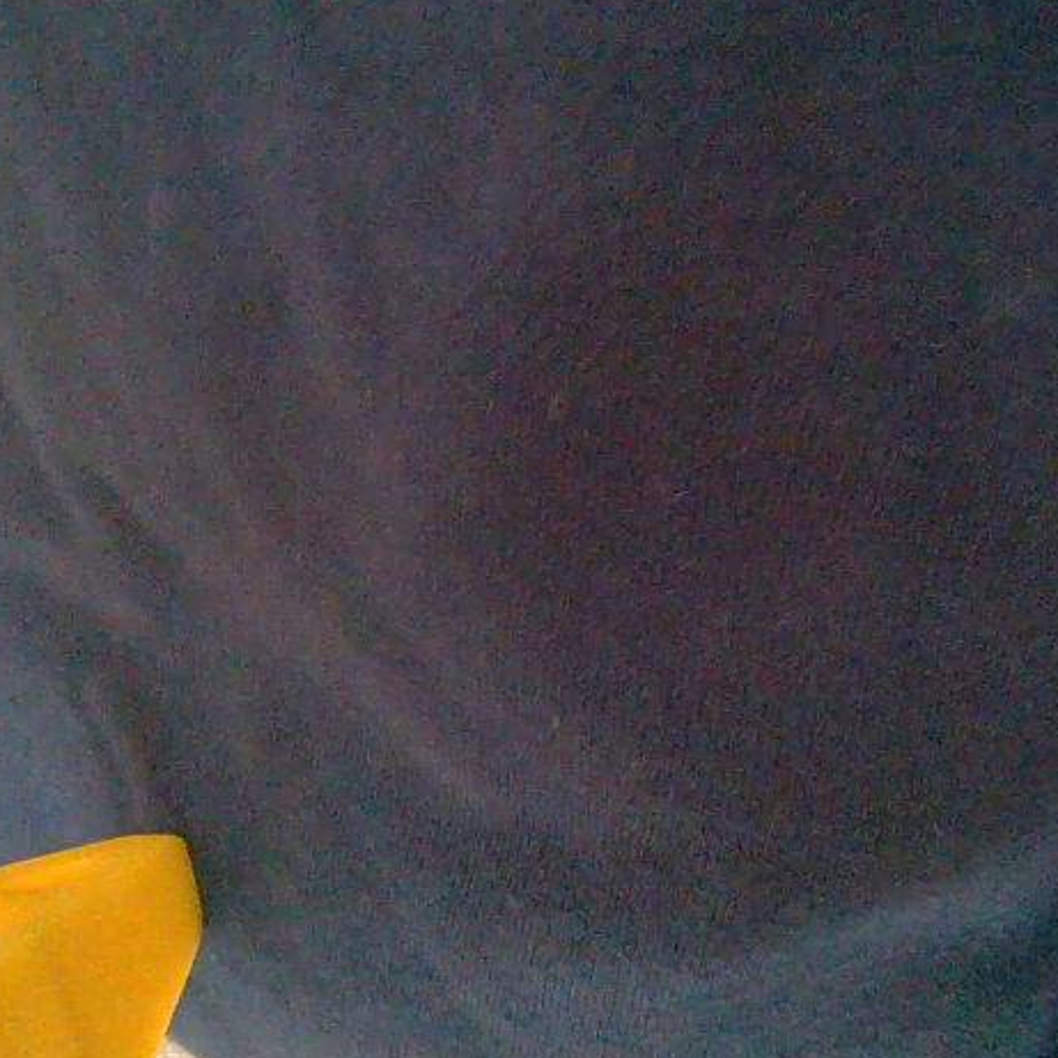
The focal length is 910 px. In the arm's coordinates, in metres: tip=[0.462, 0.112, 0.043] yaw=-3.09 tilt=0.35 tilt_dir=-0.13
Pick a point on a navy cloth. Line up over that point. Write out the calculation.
Navy cloth: at (634, 476)
Where the gripper would land: (656, 811)
Offset right in the image ≈ -0.005 m
Offset up in the image ≈ 0.036 m
Image right, in the arm's axes = (cos(yaw), sin(yaw)) = (cos(-3.09), sin(-3.09)) = (-0.999, -0.052)
Image up, in the arm's axes = (-sin(yaw), cos(yaw)) = (0.052, -0.999)
Move = offset right · image right + offset up · image up = -0.005 · (-0.999, -0.052) + 0.036 · (0.052, -0.999) = (0.007, -0.036) m
New position = tip + move = (0.462, 0.112) + (0.007, -0.036) = (0.469, 0.076) m
Distance to move = √(0.007² + (-0.036)²) = 0.037 m
Lined up already (within 0.02 m)? 0.037 ≥ 0.02, so no
